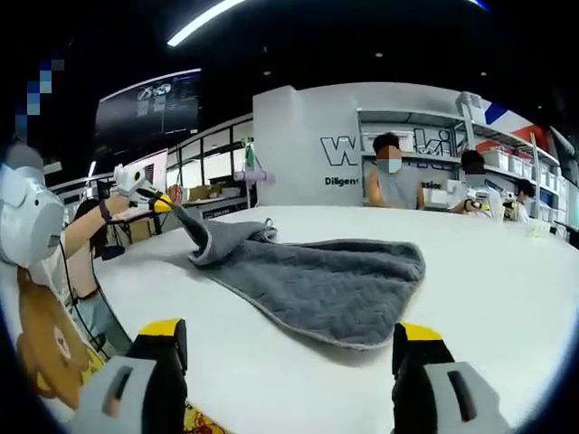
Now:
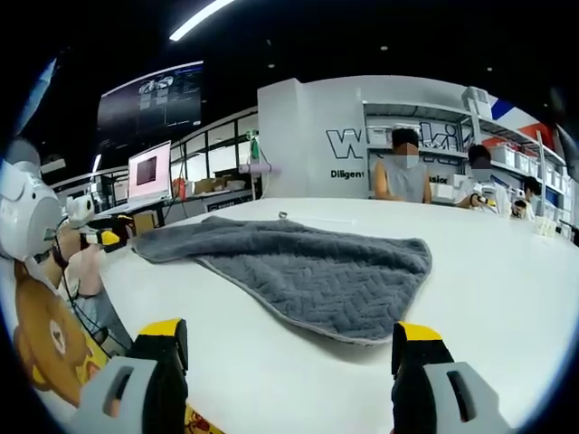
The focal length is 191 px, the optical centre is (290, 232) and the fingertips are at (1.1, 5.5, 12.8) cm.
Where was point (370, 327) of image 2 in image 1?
[366, 333]
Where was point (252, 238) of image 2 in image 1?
[250, 247]
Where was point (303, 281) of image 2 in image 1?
[301, 290]
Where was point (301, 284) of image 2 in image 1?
[300, 293]
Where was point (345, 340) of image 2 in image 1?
[342, 345]
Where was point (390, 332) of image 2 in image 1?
[387, 335]
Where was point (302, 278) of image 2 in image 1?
[300, 288]
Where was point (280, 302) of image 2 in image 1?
[280, 311]
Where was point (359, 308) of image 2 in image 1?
[356, 315]
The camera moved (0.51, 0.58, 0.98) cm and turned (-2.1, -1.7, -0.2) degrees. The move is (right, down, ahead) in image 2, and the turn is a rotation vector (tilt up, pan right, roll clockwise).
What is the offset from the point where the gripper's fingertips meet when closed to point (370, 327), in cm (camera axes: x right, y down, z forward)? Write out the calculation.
In image 1: (366, 333)
Lens distortion: too large to triangulate
Depth ≈ 15.8 cm
Right of the camera ≈ 7.8 cm
Down from the camera ≈ 9.2 cm
Offset = (right, down, depth) − fingertips = (7.8, 9.2, 15.8) − (1.1, 5.5, 12.8) = (6.7, 3.7, 3.0) cm
Between the fingers? no
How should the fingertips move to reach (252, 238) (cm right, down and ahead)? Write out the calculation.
In image 1: (250, 247)
Lens distortion: small
Corrected for the turn = (250, 247) rotated by (2.1, 1.7, 0.2) degrees = (256, 240)
Disparity in x = 256 − 252 = 4 px, too small to triangulate
Depth ≈ 37.5 cm
Right of the camera = (x − centre x) × depth / focal length = (252 − 290) × 37.5 / 191 = -7.5 cm
Down from the camera = (y − centre y) × depth / focal length = (238 − 232) × 37.5 / 191 = 1.2 cm
Offset = (right, down, depth) − fingertips = (-7.5, 1.2, 37.5) − (1.1, 5.5, 12.8) = (-8.6, -4.3, 24.7) cm
Between the fingers? no
